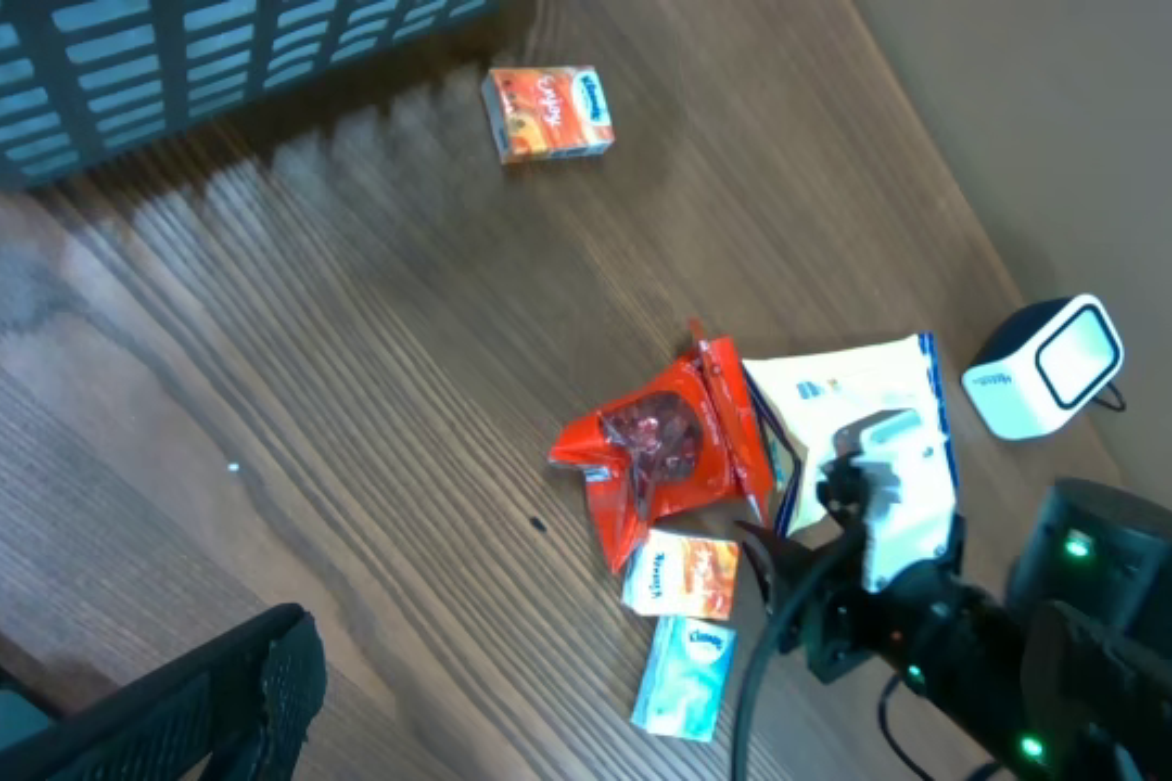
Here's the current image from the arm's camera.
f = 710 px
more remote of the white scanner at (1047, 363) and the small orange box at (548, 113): the white scanner
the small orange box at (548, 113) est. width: 3.1 inches
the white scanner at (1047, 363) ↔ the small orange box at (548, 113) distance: 18.5 inches
